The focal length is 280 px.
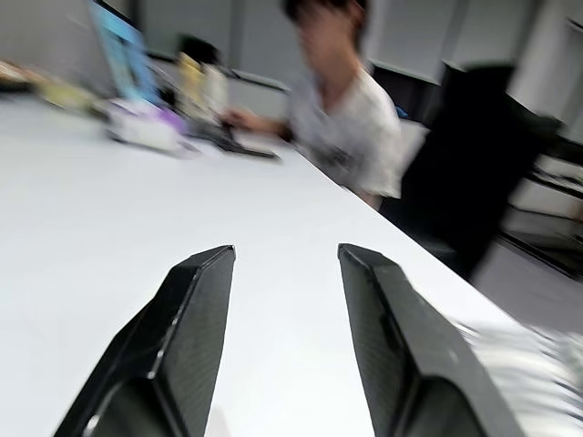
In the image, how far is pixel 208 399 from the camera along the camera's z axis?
0.072 m

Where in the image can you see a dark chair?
(483, 174)

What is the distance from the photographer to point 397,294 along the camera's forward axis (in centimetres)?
6.3

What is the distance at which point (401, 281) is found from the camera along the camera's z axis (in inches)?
2.65

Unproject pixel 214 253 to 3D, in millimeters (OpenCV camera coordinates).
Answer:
(-24, 6, 86)

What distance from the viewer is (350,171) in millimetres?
849

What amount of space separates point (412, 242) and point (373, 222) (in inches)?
3.36

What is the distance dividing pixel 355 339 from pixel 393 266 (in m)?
0.025

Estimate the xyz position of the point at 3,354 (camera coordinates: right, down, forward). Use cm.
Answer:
(-14.2, 5.9, 13.3)

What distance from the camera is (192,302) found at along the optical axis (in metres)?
0.064

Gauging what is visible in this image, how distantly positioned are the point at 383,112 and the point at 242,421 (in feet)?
2.851

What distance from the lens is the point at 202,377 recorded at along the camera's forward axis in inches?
2.69

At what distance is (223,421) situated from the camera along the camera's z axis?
0.132 m

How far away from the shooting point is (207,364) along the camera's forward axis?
0.234 ft
